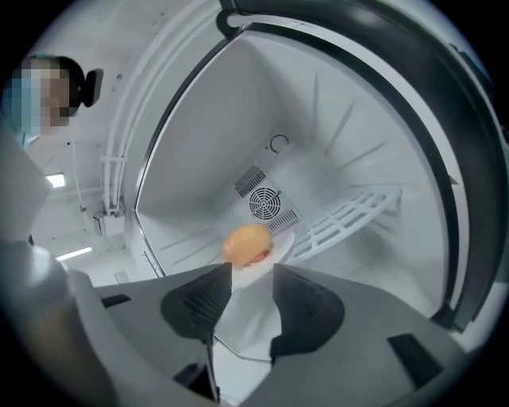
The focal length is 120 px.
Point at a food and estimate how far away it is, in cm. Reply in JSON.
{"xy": [247, 241], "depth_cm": 16.2}
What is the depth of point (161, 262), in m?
0.20
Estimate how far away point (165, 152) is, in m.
0.16
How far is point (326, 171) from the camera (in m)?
0.24
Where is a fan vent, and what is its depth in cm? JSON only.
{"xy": [264, 203], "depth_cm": 30.7}
